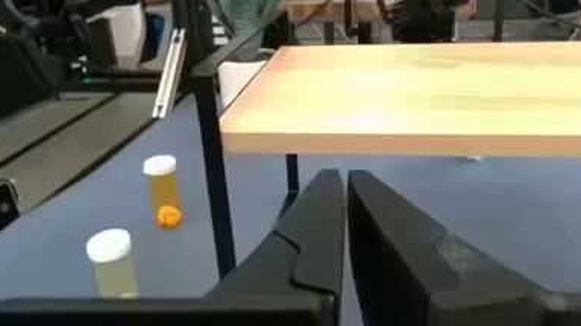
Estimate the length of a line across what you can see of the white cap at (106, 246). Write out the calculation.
Actual size: about 2.9 cm
Edge pixels: (87, 246), (131, 246)
Apparent size = 131 - 87 = 44 px
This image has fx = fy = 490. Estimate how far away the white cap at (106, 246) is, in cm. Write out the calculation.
Distance = focal length * actual size / apparent size = 490 * 2.9 / 44 = 32.3 cm
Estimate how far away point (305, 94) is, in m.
0.31
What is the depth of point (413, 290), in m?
0.06
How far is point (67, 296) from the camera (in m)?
0.35
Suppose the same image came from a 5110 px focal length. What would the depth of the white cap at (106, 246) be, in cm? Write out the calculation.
Distance = focal length * actual size / apparent size = 5110 * 2.9 / 44 = 336.8 cm
